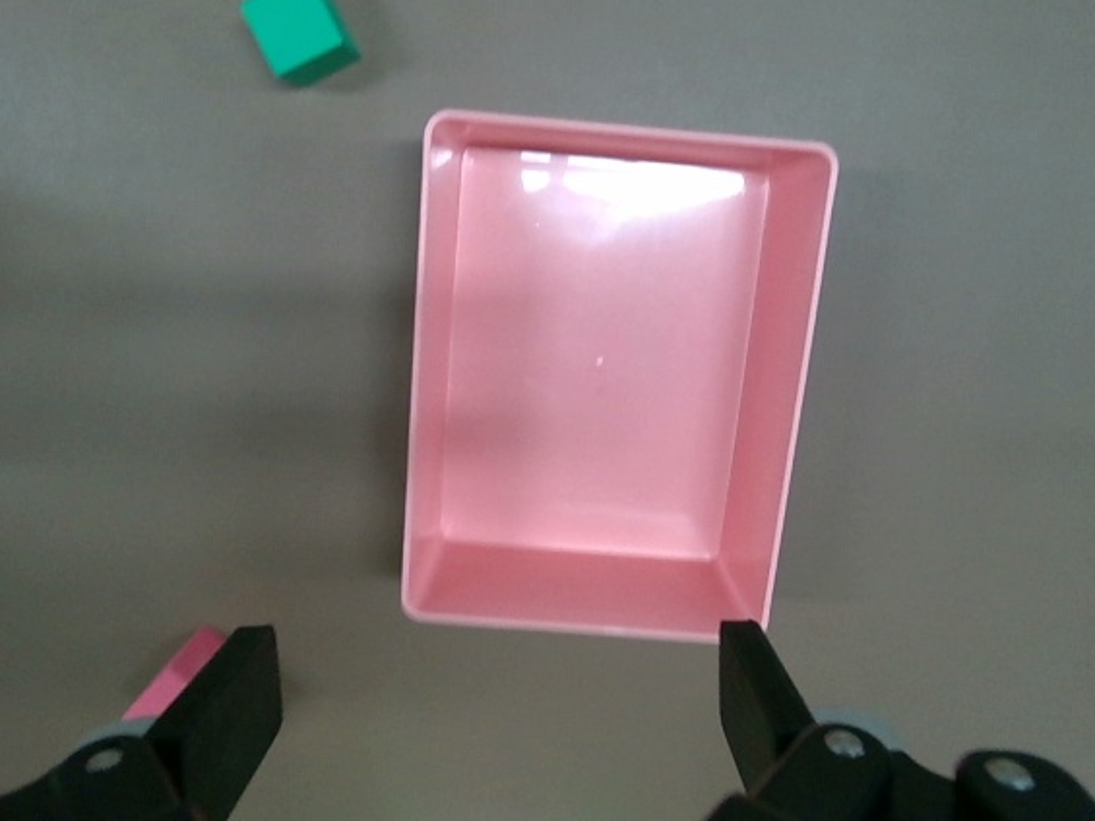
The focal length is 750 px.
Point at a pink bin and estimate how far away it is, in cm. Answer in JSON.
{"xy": [619, 277], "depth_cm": 54.4}
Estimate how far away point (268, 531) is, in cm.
58.7
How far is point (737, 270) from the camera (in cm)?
54.3
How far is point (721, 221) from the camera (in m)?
0.536
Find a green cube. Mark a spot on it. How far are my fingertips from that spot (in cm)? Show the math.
Where the fingertips would meet: at (499, 632), depth ≈ 16.4 cm
Green cube: at (297, 26), depth ≈ 46.6 cm
Ahead = object depth - fingertip depth = 46.6 - 16.4 = 30.2 cm
Right of the fingertips ≈ -14.7 cm
Down from the fingertips ≈ -26.9 cm
Distance = √(ahead² + right² + down²) = √(30.2² + (-14.7)² + (-26.9)²) = 43.0 cm
